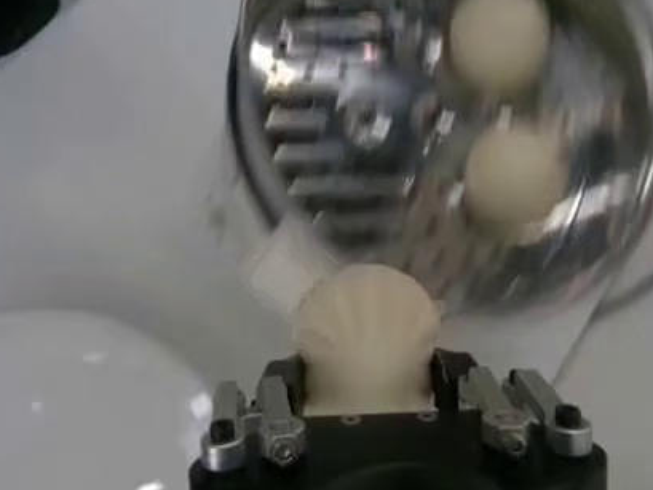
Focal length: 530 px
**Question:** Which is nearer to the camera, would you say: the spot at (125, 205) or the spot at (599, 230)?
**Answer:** spot at (599, 230)

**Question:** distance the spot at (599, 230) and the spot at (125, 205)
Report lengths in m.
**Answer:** 0.385

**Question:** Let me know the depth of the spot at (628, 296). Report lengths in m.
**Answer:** 0.555

